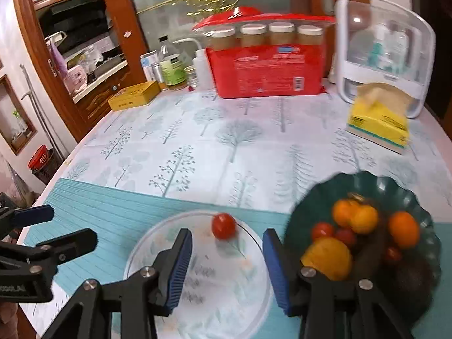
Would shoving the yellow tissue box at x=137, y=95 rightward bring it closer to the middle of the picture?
Yes
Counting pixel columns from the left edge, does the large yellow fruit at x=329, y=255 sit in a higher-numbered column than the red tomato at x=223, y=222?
Yes
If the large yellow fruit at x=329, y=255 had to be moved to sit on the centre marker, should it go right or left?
Left
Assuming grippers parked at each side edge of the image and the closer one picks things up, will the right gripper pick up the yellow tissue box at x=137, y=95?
No
